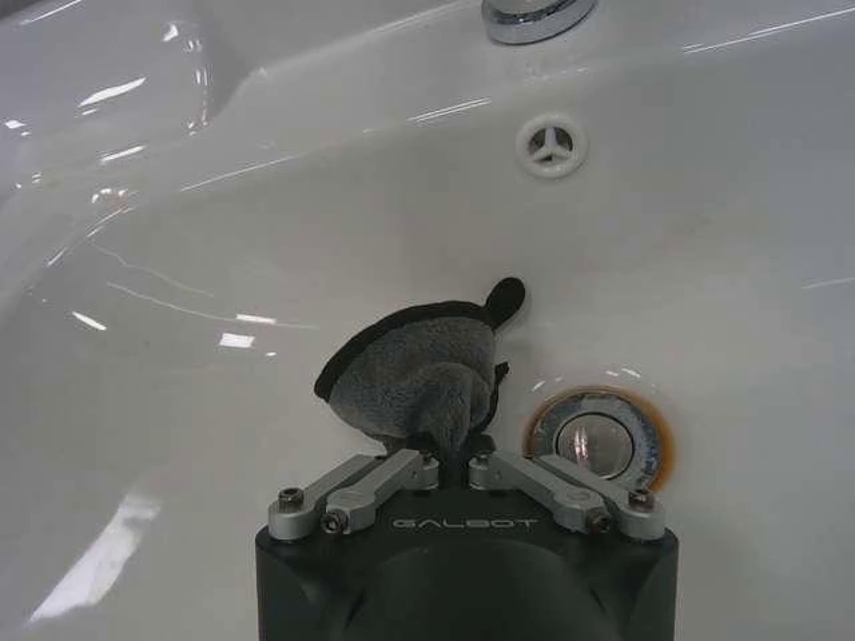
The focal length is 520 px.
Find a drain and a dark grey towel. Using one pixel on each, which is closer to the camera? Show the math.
Drain: pixel (601, 428), depth ≈ 24.6 cm
Dark grey towel: pixel (417, 373), depth ≈ 19.7 cm
Compare the depths: 19.7 < 24.6
Answer: dark grey towel
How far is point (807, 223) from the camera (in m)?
0.211
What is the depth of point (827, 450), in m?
0.206
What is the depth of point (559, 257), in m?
0.249
